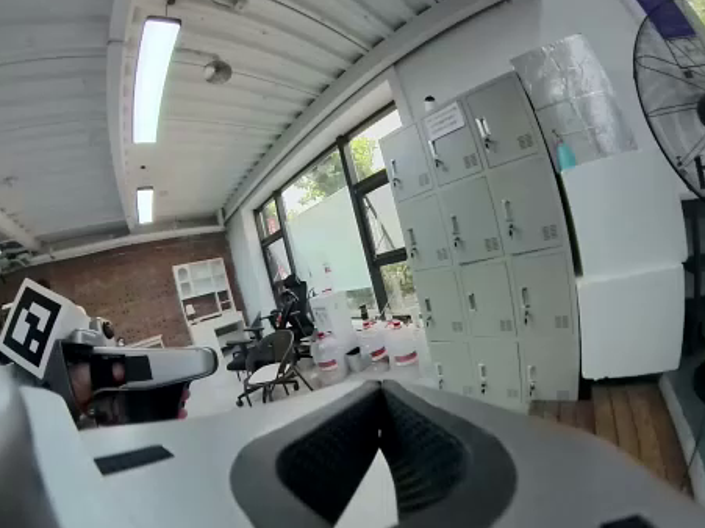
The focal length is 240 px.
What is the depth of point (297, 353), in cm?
279.7
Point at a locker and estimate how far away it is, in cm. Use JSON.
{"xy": [471, 222], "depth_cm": 120.4}
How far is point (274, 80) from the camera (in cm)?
169.5
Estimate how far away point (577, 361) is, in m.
0.962
